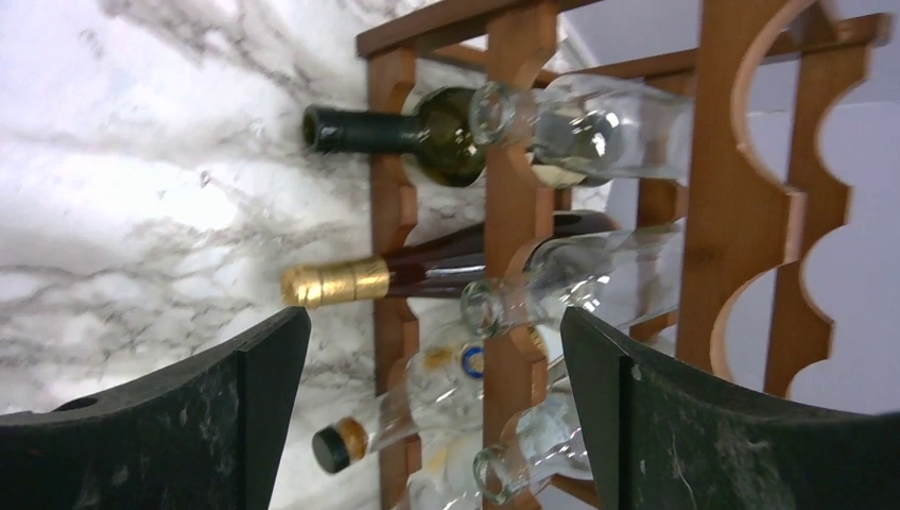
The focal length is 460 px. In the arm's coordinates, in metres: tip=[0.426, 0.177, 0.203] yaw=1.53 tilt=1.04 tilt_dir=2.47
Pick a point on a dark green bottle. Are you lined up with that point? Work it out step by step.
Dark green bottle: at (429, 133)
Going straight down, the gripper lands at: (230, 269)
Offset right in the image ≈ 0.117 m
Offset up in the image ≈ 0.088 m
Image right, in the arm's axes = (cos(yaw), sin(yaw)) = (cos(1.53), sin(1.53)) = (0.041, 0.999)
Image up, in the arm's axes = (-sin(yaw), cos(yaw)) = (-0.999, 0.041)
Move = offset right · image right + offset up · image up = 0.117 · (0.041, 0.999) + 0.088 · (-0.999, 0.041) = (-0.083, 0.120) m
New position = tip + move = (0.426, 0.177) + (-0.083, 0.120) = (0.343, 0.297) m
Distance to move = √((-0.083)² + 0.120²) = 0.146 m
Lined up (within 0.02 m)? 0.146 ≥ 0.02, so no
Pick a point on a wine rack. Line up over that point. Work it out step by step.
Wine rack: at (760, 218)
Going straight down, the gripper lands at: (230, 269)
Offset right in the image ≈ 0.102 m
Offset up in the image ≈ 0.031 m
Image right, in the arm's axes = (cos(yaw), sin(yaw)) = (cos(1.53), sin(1.53)) = (0.041, 0.999)
Image up, in the arm's axes = (-sin(yaw), cos(yaw)) = (-0.999, 0.041)
Move = offset right · image right + offset up · image up = 0.102 · (0.041, 0.999) + 0.031 · (-0.999, 0.041) = (-0.027, 0.103) m
New position = tip + move = (0.426, 0.177) + (-0.027, 0.103) = (0.399, 0.280) m
Distance to move = √((-0.027)² + 0.103²) = 0.106 m
Lined up to begin with (within 0.02 m)? 0.106 ≥ 0.02, so no
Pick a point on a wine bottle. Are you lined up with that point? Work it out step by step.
Wine bottle: at (429, 270)
Going straight down, the gripper lands at: (230, 269)
Offset right in the image ≈ 0.117 m
Offset up in the image ≈ -0.006 m
Image right, in the arm's axes = (cos(yaw), sin(yaw)) = (cos(1.53), sin(1.53)) = (0.041, 0.999)
Image up, in the arm's axes = (-sin(yaw), cos(yaw)) = (-0.999, 0.041)
Move = offset right · image right + offset up · image up = 0.117 · (0.041, 0.999) + (-0.006) · (-0.999, 0.041) = (0.011, 0.117) m
New position = tip + move = (0.426, 0.177) + (0.011, 0.117) = (0.437, 0.294) m
Distance to move = √(0.011² + 0.117²) = 0.118 m
Lined up (within 0.02 m)? 0.118 ≥ 0.02, so no
